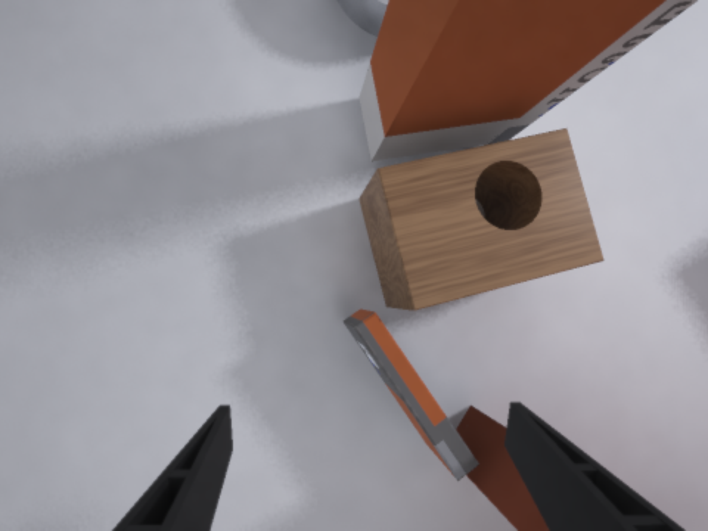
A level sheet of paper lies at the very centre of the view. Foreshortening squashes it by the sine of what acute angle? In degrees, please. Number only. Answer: 81
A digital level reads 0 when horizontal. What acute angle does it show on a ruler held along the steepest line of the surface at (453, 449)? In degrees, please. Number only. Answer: 0
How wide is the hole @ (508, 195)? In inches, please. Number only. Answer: 1
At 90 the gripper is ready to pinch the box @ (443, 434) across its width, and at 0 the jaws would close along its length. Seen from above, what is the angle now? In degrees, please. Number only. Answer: 56
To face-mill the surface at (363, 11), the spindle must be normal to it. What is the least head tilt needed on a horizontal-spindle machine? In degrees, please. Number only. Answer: 12
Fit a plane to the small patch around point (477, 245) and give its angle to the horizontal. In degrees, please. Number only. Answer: 0
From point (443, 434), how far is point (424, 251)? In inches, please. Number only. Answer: 3
